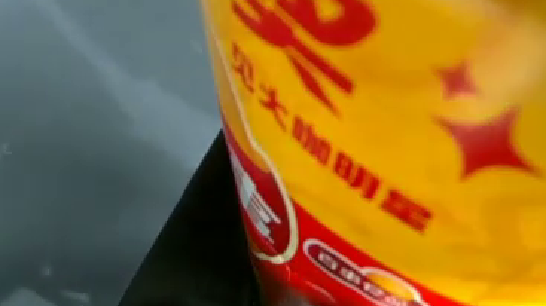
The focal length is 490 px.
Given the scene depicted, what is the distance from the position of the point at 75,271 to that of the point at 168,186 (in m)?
0.05

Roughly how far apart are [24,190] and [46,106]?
0.04 m

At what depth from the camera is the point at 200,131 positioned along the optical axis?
239mm

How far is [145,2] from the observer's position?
0.26 meters

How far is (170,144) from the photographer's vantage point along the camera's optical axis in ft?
0.77

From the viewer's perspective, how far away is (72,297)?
0.21 m

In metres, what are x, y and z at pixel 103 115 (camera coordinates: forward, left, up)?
(0.234, 0.077, 0.018)

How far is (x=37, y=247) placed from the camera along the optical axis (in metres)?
0.21

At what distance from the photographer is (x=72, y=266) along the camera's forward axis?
0.698 feet

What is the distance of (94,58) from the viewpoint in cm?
24.2

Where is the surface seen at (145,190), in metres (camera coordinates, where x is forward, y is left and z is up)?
(0.226, 0.056, -0.016)

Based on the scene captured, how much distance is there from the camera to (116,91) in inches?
9.38

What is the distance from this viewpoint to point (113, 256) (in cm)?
21.6

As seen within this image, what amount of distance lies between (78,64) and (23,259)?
8.9 cm

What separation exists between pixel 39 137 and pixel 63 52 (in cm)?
4.3

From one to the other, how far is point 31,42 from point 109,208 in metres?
0.09

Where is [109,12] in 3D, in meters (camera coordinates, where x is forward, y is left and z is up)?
(0.251, 0.081, 0.071)
